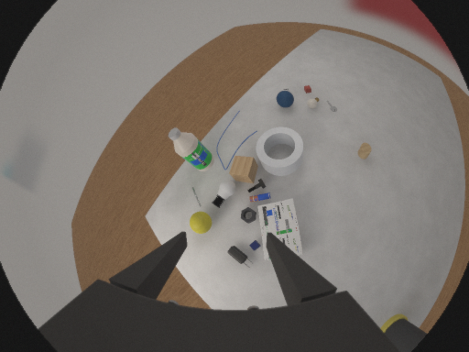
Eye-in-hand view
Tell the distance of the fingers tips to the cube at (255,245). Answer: around 19.5 centimeters
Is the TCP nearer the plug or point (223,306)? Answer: the plug
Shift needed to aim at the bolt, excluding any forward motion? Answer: right: 6.2 centimeters and up: 3.0 centimeters
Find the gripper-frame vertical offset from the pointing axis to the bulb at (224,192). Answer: up: 1.7 centimeters
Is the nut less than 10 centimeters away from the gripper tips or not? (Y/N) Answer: N
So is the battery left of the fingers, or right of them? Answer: right
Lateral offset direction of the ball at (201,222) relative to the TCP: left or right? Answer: left
